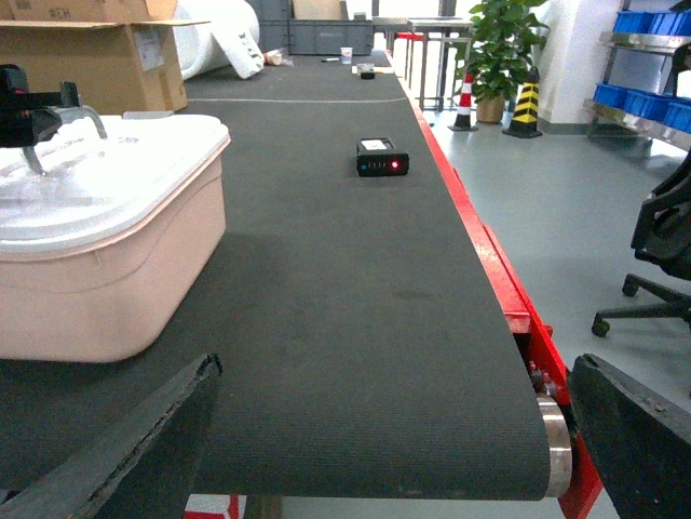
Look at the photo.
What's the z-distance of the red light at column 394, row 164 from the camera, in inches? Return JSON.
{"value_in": 32.8}

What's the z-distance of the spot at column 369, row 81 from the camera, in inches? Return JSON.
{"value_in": 74.2}

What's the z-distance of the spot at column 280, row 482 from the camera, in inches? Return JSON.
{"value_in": 13.3}

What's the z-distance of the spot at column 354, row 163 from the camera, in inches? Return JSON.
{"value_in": 35.6}

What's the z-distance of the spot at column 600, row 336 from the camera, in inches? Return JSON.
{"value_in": 71.0}

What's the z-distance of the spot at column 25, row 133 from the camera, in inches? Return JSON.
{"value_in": 13.7}

